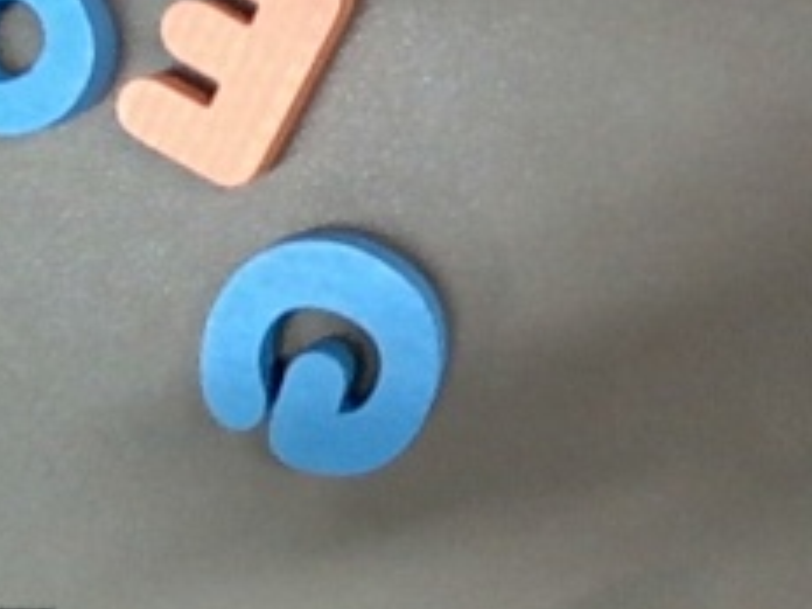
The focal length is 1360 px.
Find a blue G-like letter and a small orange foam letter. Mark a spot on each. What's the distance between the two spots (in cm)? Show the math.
Blue G-like letter: at (330, 432), depth ≈ 18.2 cm
Small orange foam letter: at (267, 57), depth ≈ 17.4 cm
Gap across the image ≈ 5.0 cm
Depth gap = 18.2 − 17.4 = 0.8 cm
Total distance = √(gap across the image² + depth gap²) = √(5.0² + 0.8²) = 5.1 cm
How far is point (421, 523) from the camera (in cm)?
18.8
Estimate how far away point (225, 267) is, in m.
0.185
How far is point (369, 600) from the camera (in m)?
0.191
